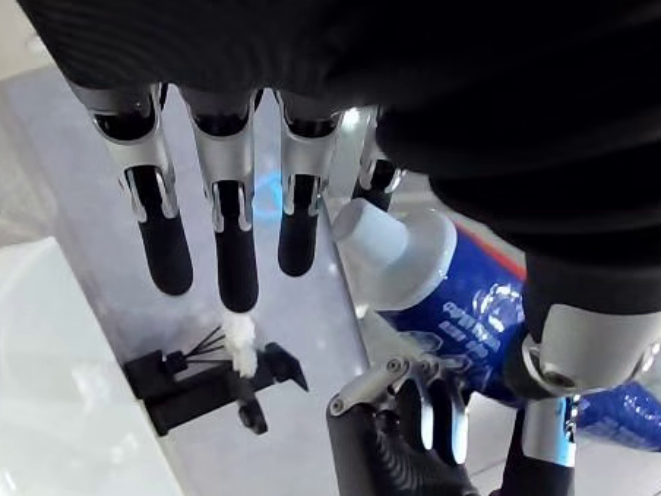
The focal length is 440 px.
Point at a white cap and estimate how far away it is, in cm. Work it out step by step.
Position in the image: (382, 246)
Opposite edges: (336, 217), (399, 257)
Size in pixels = √((399 − 336)² + (257 − 217)²) = 75 px
Actual size ≈ 2.6 cm
Depth = focal length × actual size / size in pixels = 440 × 2.6 / 75 = 15.3 cm
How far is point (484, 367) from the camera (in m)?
0.166
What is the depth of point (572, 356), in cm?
10.3
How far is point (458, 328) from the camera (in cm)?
15.7
